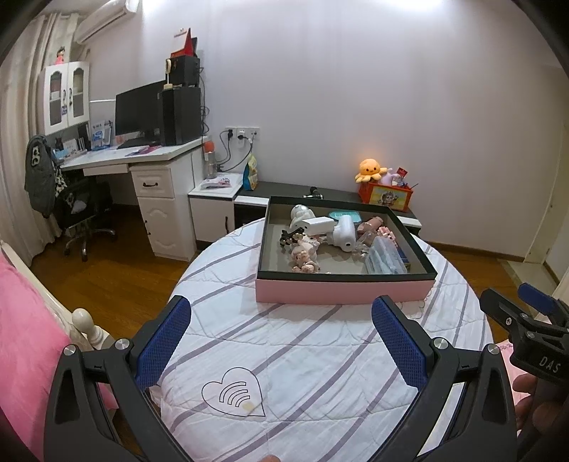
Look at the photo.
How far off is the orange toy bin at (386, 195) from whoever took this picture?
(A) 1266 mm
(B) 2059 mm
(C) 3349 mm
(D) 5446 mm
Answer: (A) 1266 mm
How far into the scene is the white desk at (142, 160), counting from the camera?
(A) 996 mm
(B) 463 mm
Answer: (A) 996 mm
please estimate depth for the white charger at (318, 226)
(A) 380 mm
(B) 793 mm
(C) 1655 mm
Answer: (A) 380 mm
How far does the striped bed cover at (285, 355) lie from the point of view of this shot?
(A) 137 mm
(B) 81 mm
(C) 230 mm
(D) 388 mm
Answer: (C) 230 mm
